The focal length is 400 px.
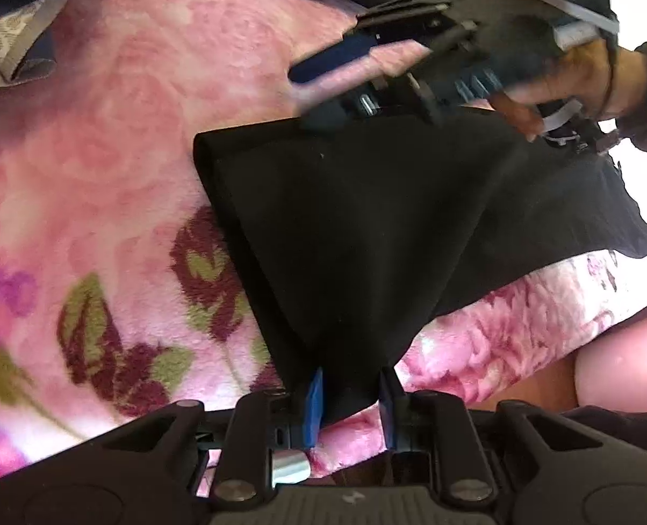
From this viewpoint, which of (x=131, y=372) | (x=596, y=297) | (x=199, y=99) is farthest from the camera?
(x=596, y=297)

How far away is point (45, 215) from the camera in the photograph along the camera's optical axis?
0.14m

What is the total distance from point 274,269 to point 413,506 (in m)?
0.14

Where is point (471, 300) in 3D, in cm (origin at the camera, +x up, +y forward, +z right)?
(-2.7, 27.5, 10.6)

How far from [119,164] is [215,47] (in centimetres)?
12.5

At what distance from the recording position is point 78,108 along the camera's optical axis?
172 millimetres

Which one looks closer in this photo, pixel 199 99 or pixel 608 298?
pixel 199 99

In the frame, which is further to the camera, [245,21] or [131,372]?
[245,21]

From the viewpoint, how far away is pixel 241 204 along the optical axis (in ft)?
0.63

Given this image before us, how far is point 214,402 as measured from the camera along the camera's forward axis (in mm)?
157

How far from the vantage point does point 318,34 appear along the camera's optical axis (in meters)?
0.32

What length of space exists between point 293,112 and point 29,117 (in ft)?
0.55

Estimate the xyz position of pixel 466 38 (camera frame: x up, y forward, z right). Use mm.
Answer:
(108, 162, 65)

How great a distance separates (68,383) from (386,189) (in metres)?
0.20

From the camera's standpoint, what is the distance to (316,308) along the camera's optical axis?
0.615 ft

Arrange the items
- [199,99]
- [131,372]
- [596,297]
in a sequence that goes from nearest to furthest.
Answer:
[131,372], [199,99], [596,297]

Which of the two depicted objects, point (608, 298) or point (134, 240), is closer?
point (134, 240)

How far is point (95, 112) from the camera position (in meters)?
0.18

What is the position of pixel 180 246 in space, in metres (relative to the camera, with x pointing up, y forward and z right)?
(0.008, 0.175, -0.065)

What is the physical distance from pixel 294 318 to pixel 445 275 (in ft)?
0.33

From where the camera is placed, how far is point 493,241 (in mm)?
312

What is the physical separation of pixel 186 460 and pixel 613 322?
0.62 m

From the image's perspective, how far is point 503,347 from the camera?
0.978ft
